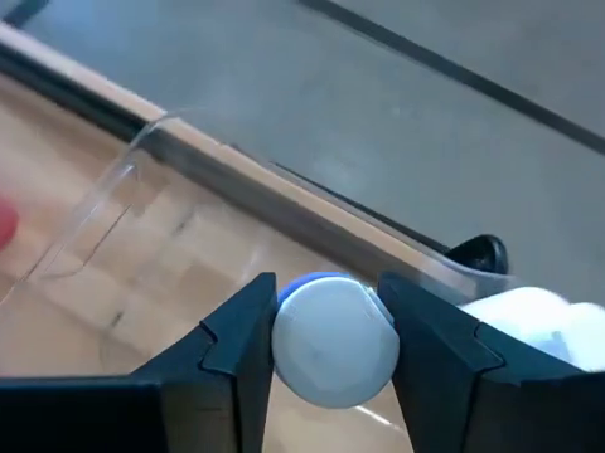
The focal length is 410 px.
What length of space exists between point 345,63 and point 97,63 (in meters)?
0.851

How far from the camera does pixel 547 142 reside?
4.764ft

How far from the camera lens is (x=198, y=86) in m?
1.361

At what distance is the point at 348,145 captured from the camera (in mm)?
1352

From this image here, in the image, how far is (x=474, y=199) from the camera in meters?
1.339

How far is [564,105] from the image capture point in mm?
1519

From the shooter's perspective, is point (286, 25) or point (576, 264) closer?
point (576, 264)

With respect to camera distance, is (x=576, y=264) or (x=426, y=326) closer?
(x=426, y=326)

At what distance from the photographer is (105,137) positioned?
33.0 cm

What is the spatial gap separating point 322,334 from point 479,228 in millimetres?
1343

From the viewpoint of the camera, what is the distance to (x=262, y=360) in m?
0.080

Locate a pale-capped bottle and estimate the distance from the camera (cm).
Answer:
(334, 340), 8.5 cm

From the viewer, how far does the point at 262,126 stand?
1336 millimetres

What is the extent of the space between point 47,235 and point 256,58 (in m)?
1.276

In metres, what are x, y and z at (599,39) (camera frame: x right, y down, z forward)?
(1.206, -0.760, 1.655)

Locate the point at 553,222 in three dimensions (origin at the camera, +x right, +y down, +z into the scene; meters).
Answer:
(0.825, -0.015, 1.346)

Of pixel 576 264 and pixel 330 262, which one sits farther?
pixel 576 264

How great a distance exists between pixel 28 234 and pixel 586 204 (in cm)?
159.3
